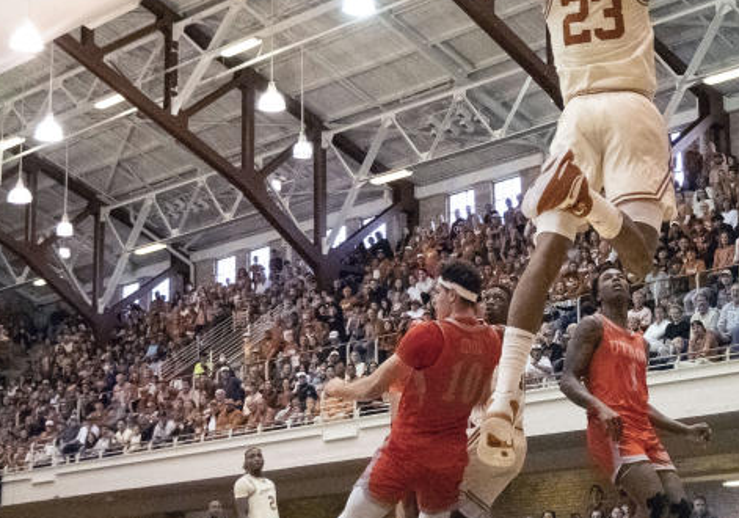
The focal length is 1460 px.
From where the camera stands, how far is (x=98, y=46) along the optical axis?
25.7 meters

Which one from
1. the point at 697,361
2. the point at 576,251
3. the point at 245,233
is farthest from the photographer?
the point at 245,233

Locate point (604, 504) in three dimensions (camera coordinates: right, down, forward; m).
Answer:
(3.83, 3.99, 23.77)

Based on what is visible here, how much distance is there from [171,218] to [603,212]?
96.5ft

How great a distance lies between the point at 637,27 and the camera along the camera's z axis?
579cm

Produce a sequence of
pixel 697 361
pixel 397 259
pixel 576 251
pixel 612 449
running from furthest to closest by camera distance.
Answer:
1. pixel 397 259
2. pixel 576 251
3. pixel 697 361
4. pixel 612 449

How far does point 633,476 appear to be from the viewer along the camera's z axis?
7.77 m

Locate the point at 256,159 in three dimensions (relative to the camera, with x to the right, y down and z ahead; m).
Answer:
(-2.38, -2.10, 30.66)

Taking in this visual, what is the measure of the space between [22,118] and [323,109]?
21.6 feet

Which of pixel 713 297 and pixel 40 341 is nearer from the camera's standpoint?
pixel 713 297

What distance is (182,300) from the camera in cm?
3267

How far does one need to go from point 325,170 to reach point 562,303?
434 inches

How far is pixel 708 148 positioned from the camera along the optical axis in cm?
2488

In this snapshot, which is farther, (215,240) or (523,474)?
(215,240)

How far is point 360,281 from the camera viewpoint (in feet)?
92.6

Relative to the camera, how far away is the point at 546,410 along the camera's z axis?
19992 mm

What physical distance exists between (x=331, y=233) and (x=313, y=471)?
6.14 m

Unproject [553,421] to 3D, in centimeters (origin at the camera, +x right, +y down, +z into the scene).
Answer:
(251, 222, 1993)

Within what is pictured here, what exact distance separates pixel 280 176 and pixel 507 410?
25.7 m

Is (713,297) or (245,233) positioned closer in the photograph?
(713,297)

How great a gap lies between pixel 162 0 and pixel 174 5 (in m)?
0.25

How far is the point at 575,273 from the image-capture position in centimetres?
2180

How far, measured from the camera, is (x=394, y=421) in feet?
22.5
